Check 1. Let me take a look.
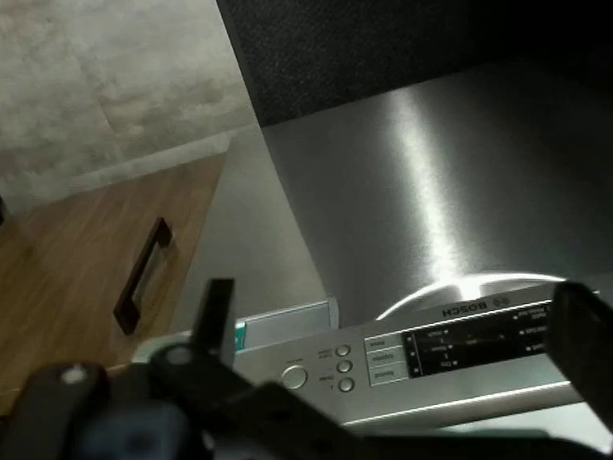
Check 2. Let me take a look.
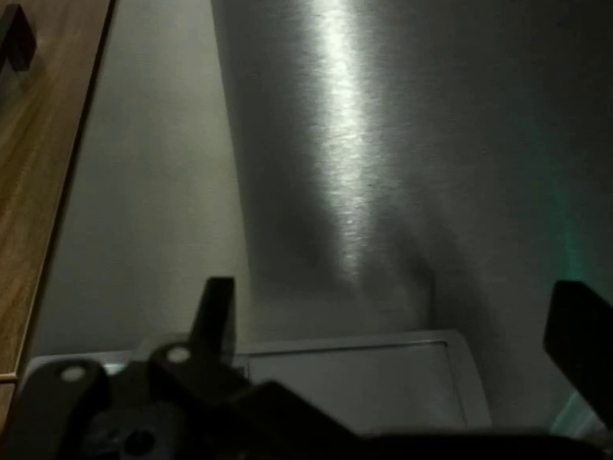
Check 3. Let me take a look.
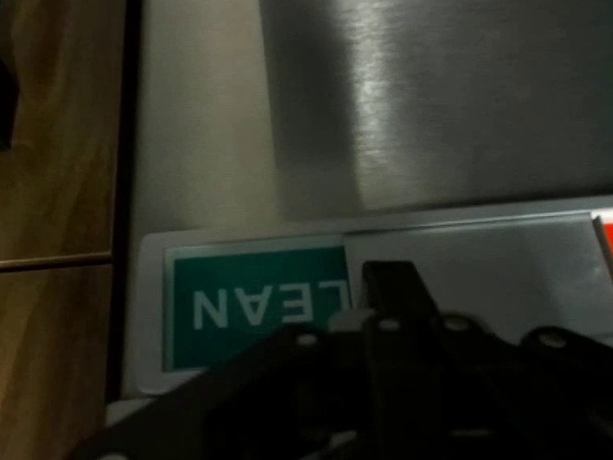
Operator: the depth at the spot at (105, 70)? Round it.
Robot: 26 cm
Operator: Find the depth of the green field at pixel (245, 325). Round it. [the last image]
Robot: 18 cm
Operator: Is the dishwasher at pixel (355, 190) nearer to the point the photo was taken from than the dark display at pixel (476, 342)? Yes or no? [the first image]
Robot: no
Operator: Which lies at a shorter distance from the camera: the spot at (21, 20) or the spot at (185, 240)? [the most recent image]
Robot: the spot at (185, 240)
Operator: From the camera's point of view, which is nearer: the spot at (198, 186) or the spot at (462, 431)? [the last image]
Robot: the spot at (462, 431)
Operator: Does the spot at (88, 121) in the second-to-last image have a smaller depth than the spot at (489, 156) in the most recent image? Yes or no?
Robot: no
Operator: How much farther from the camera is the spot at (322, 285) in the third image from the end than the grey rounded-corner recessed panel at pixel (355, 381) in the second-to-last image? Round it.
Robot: 34 cm
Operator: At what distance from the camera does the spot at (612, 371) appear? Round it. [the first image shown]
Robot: 13 cm
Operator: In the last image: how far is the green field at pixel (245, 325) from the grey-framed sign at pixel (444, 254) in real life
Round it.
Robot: 7 cm
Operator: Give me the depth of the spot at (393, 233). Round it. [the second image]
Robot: 28 cm
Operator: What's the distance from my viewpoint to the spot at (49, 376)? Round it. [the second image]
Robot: 10 cm
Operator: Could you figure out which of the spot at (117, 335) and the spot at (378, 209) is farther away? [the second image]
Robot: the spot at (378, 209)
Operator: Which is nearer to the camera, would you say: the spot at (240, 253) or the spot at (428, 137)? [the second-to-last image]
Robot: the spot at (240, 253)
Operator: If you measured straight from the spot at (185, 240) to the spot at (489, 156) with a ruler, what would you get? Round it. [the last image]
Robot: 11 cm
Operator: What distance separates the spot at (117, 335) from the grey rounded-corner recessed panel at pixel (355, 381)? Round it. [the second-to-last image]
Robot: 10 cm
